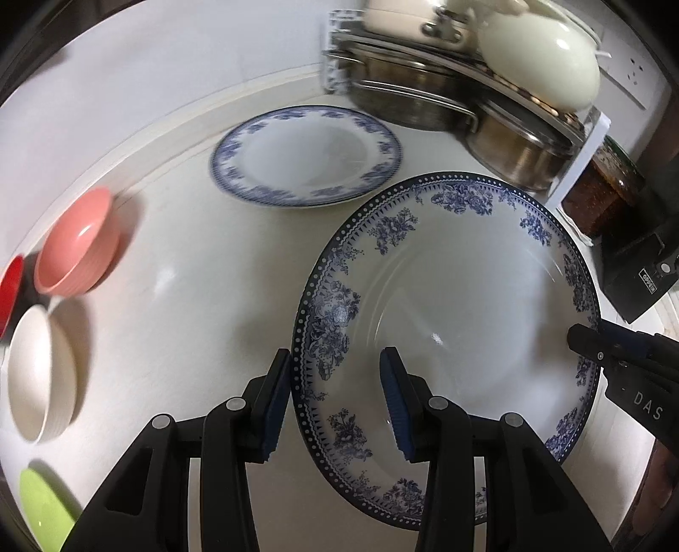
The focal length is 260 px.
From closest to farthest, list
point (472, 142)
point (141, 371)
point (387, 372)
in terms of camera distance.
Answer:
1. point (387, 372)
2. point (141, 371)
3. point (472, 142)

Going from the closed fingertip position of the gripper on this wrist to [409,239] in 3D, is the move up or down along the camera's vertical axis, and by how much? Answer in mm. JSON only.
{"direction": "up", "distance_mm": 62}

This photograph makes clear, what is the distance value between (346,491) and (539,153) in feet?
1.18

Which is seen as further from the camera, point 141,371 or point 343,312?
point 141,371

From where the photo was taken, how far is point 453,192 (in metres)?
0.14

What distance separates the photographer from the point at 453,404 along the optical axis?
0.07 metres

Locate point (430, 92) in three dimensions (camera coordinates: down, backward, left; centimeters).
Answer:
(-25.4, -25.1, -12.2)

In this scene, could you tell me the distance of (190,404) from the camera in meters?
0.14

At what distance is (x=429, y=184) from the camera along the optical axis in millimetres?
139

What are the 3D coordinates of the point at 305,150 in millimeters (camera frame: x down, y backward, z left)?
(-157, -266, 35)

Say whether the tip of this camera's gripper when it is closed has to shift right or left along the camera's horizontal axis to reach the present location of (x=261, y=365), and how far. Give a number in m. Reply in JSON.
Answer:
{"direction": "left", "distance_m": 0.049}

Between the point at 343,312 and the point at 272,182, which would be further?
the point at 272,182

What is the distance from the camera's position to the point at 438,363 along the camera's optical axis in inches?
5.08

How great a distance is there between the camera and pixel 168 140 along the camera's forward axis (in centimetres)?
24.6

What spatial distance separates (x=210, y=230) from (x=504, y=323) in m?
0.24

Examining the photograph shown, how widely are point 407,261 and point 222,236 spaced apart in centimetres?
15.7

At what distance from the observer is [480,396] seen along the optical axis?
0.405 ft

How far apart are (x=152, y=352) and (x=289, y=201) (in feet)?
0.55

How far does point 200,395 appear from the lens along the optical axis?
148mm

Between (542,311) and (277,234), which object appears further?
(277,234)

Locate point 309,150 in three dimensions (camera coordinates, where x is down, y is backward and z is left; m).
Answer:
(-0.159, -0.267, 0.031)

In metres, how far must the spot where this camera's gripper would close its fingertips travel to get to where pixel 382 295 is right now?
0.04

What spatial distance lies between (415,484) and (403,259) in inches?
4.67

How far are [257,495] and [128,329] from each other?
163 mm

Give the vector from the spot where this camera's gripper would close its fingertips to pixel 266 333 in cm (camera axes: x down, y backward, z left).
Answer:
(-0.5, -4.0, 4.7)

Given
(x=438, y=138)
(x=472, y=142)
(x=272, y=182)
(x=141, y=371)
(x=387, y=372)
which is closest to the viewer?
(x=387, y=372)

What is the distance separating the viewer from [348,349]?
0.12 m
